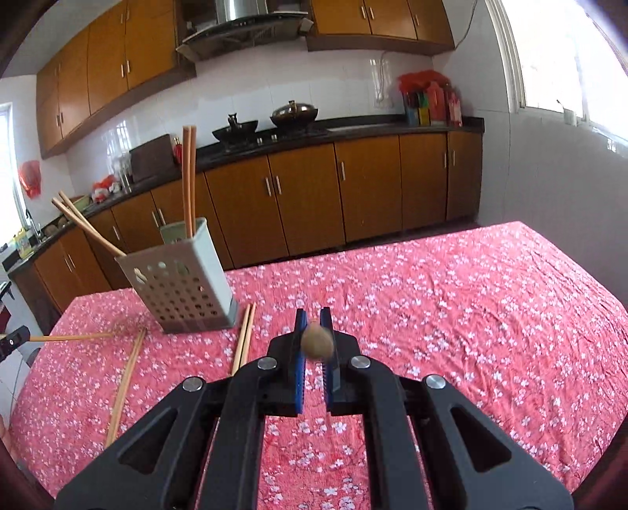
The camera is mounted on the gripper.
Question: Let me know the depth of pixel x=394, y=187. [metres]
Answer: Approximately 1.44 m.

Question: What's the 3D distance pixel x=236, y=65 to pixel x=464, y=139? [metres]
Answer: Approximately 1.76 m.

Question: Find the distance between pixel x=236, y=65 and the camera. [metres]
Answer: Approximately 1.35 m.

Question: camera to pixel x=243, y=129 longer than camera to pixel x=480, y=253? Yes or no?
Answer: Yes.

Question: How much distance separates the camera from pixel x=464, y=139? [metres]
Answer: Approximately 1.31 m.

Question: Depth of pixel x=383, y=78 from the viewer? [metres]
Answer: Approximately 1.54 m.

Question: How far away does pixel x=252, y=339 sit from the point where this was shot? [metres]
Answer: Approximately 0.29 m.

